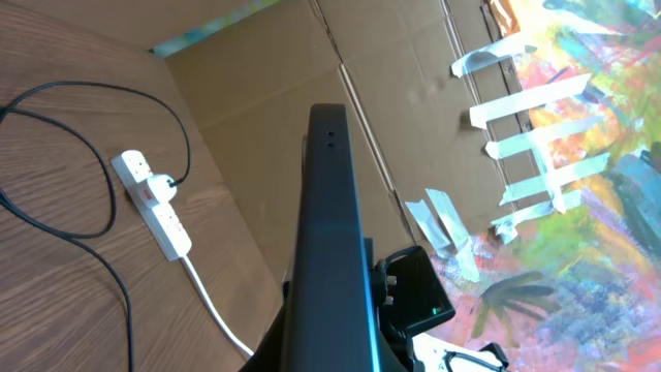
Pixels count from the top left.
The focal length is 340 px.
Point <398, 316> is 0.364 m above the tabletop.
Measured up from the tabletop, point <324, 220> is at 0.371 m.
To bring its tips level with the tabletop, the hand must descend 0.360 m.
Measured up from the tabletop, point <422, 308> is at 0.384 m.
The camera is 0.384 m above the tabletop.
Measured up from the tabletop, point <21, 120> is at 0.000 m.
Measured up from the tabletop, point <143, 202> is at 0.018 m.
